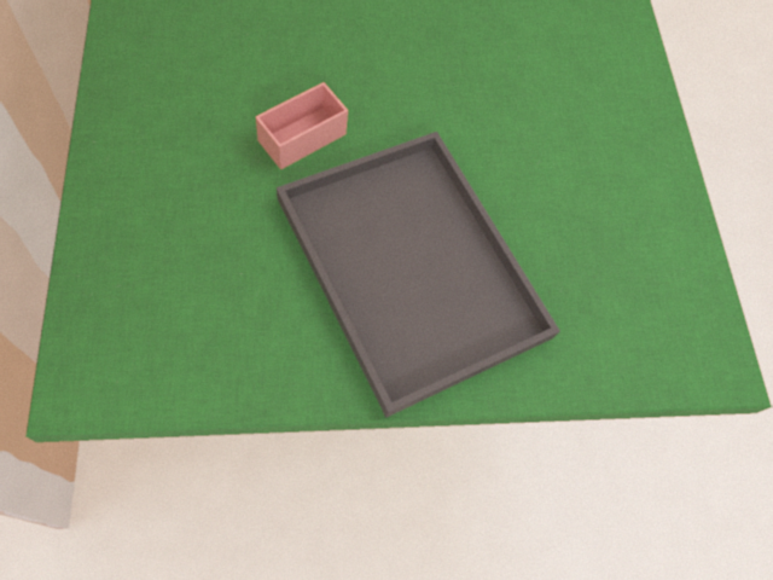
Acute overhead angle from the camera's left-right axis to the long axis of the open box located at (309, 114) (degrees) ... 37
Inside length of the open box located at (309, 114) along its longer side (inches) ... 3.1
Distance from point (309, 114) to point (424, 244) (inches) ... 7.7
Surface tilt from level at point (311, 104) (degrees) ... 90
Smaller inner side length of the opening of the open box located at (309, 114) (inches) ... 1.5
